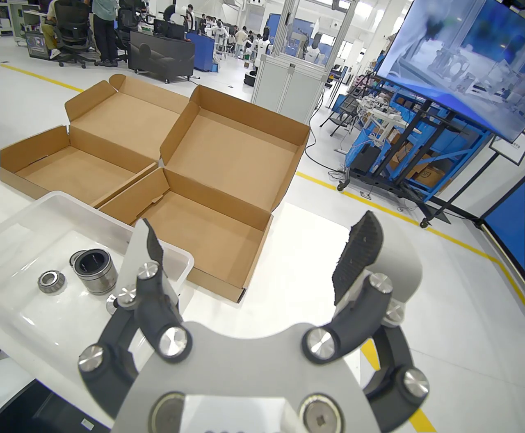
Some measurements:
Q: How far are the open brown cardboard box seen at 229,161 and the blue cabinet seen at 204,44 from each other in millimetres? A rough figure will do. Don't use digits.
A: four thousand nine hundred seventy millimetres
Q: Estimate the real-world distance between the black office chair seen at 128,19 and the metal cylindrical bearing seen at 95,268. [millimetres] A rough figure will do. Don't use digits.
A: four thousand four hundred seventy-nine millimetres
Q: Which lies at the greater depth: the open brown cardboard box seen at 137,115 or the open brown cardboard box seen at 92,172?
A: the open brown cardboard box seen at 137,115
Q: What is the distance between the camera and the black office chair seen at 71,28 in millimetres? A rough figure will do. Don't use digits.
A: two thousand four hundred nine millimetres
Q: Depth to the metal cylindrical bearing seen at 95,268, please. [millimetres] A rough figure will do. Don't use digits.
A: three hundred twenty-five millimetres
